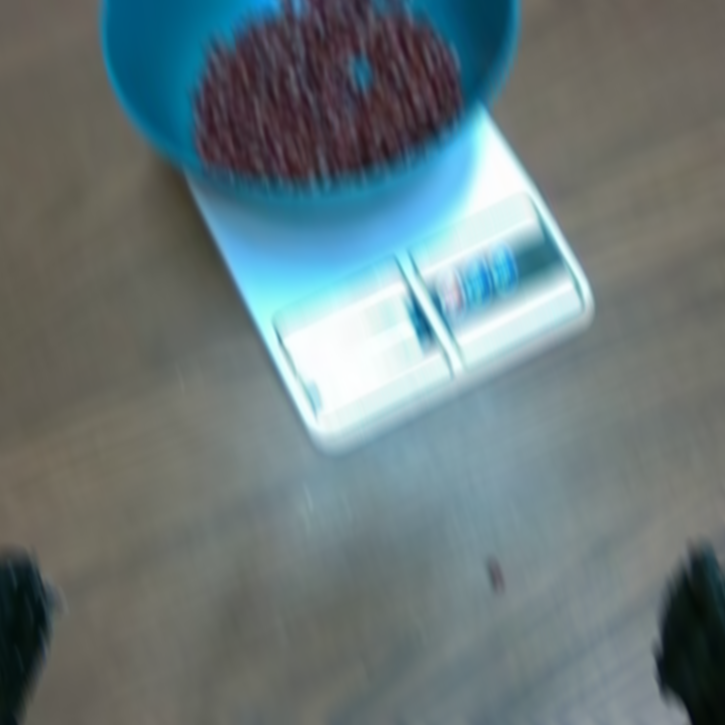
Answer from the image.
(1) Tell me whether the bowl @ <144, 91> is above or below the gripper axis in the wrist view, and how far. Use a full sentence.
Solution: In the gripper frame, the vertical correction needed to align with the bowl @ <144, 91> is 5.4 cm up.
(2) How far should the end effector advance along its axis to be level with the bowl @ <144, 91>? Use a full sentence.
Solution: Depth-wise, along the approach, the bowl @ <144, 91> lies in front of the fingers by 23.2 cm.
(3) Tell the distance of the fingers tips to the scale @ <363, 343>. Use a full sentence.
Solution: The straight-line distance between the gripper tips and the scale @ <363, 343> is 22.1 cm.
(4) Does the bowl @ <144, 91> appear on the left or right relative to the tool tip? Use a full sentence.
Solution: To line up with the bowl @ <144, 91>, the gripper must shift left.
